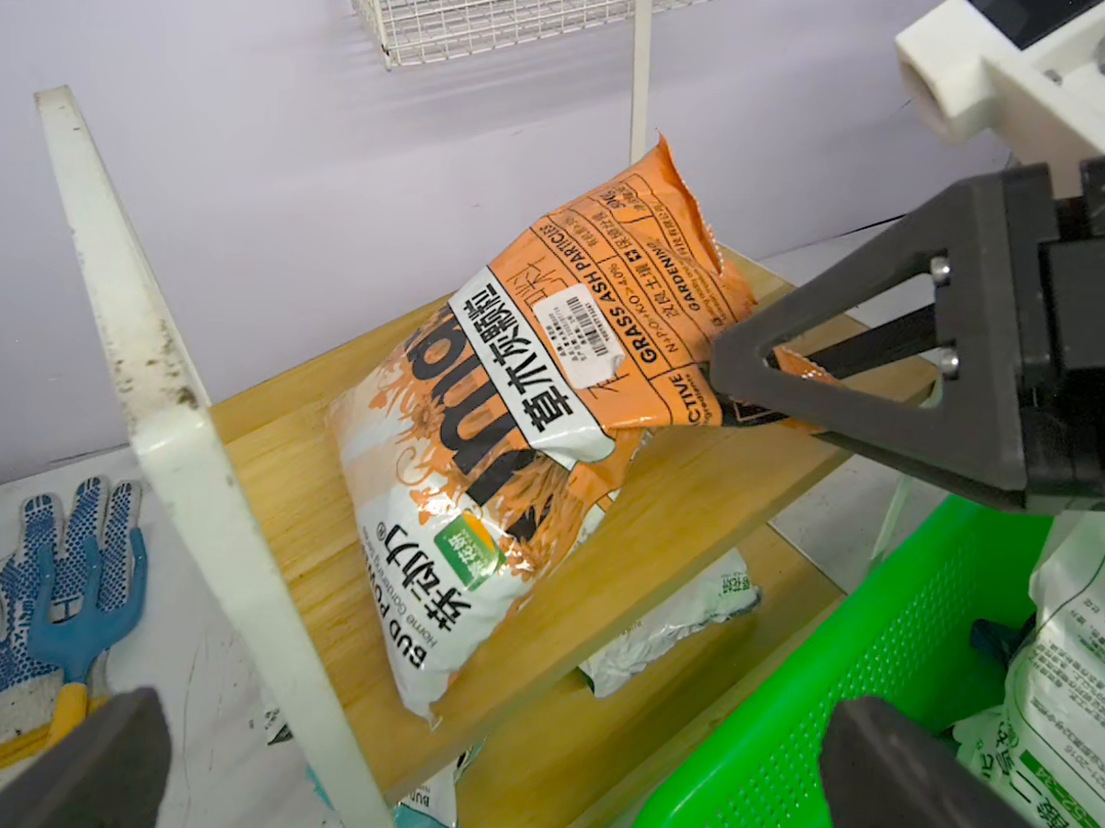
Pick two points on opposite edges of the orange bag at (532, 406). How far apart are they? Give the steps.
Actual size ≈ 16.5 cm
Edges: (369, 573), (707, 228)
Size in the image = √((707 - 369)² + (573 - 228)²) = 483 px
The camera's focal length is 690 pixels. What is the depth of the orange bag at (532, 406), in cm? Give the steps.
Distance = focal length · actual size / size in the image = 690 · 16.5 / 483 = 23.6 cm
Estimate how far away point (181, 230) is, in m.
0.54
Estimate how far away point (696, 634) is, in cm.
41.0
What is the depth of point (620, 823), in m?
0.37
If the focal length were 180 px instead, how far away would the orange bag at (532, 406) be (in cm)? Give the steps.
Distance = focal length · actual size / size in the image = 180 · 16.5 / 483 = 6.1 cm
